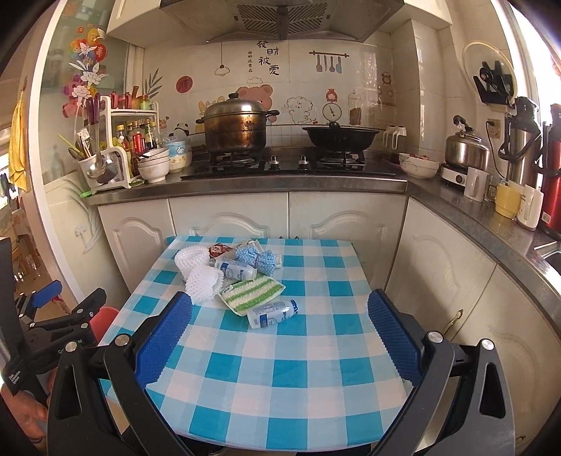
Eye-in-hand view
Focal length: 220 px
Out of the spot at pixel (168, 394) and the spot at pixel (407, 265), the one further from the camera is the spot at pixel (407, 265).
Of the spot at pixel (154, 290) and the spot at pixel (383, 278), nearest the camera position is the spot at pixel (154, 290).
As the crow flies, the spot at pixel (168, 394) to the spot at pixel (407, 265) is 767 millimetres.
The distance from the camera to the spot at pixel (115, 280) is 863 millimetres.
